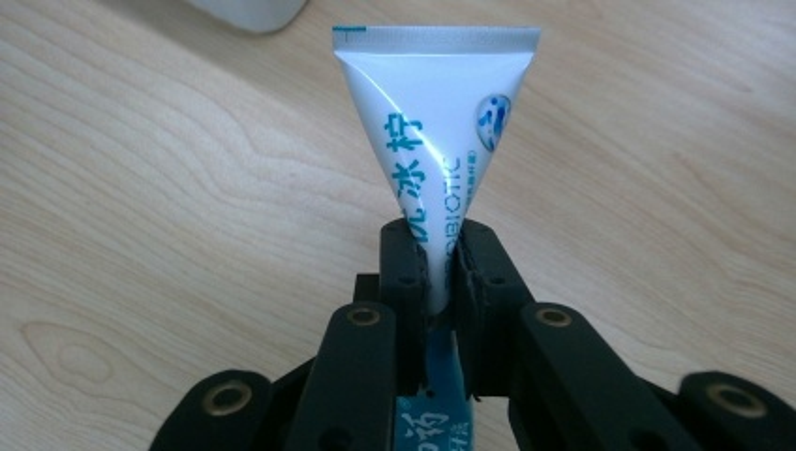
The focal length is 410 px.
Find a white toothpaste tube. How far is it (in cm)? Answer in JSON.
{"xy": [432, 76], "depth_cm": 7.8}
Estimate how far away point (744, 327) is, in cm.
19.9
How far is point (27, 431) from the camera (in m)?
0.169
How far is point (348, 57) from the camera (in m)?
0.079
